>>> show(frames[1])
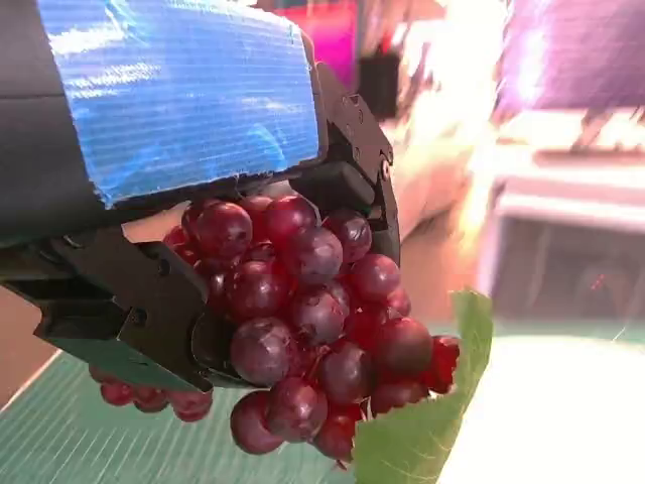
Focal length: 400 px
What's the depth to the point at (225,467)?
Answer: The estimated depth of the point at (225,467) from the camera is 25.5 cm.
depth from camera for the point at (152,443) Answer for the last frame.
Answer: The distance from the camera to the point at (152,443) is 27.4 cm.
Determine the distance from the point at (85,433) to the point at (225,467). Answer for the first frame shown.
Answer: Measured in 3D, the distance from the point at (85,433) to the point at (225,467) is 11.1 cm.
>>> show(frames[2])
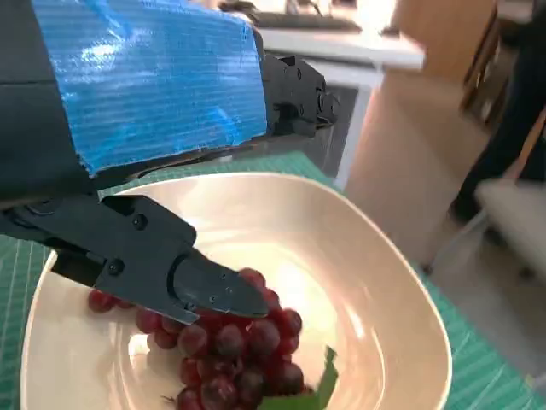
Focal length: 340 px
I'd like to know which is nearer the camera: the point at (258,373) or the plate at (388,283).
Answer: Between the point at (258,373) and the plate at (388,283), the lens is nearest to the point at (258,373).
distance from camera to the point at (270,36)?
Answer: Along the camera's viewing axis, the point at (270,36) is 111.7 cm out.
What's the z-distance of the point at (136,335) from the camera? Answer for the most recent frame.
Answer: Measured from the camera, the point at (136,335) is 22.5 cm away.
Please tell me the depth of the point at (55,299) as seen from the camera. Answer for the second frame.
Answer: The camera sees the point at (55,299) at a depth of 18.8 cm.
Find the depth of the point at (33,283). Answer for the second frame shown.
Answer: Looking through the camera, the point at (33,283) is about 26.0 cm away.
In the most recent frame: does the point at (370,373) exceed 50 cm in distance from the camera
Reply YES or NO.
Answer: NO
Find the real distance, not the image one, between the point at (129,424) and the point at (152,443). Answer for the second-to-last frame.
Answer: The estimated distance from the point at (152,443) to the point at (129,424) is 2.9 cm.
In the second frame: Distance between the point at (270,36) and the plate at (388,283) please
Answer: The direct distance between the point at (270,36) and the plate at (388,283) works out to 107.9 cm.
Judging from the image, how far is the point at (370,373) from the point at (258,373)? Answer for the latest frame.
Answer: A string stretched from the point at (370,373) to the point at (258,373) would measure 8.0 cm.
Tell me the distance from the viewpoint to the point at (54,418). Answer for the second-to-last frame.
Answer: The camera is separated from the point at (54,418) by 29.5 cm.
